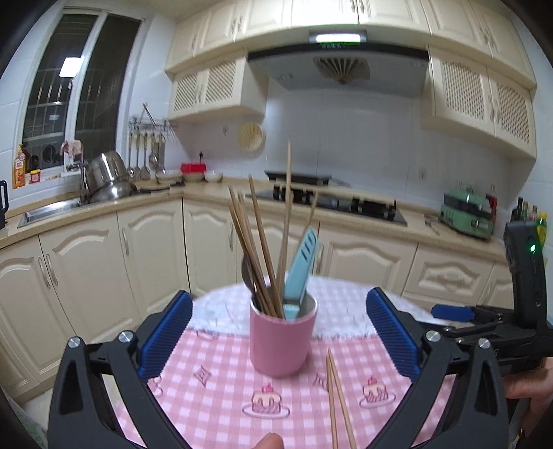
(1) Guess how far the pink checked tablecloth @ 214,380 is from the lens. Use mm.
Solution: It's roughly 222 mm from the lens.
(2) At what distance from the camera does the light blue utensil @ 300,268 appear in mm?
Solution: Somewhere near 273 mm.
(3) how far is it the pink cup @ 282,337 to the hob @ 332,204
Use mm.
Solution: Roughly 775 mm.
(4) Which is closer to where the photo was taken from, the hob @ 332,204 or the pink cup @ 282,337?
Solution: Looks like the pink cup.
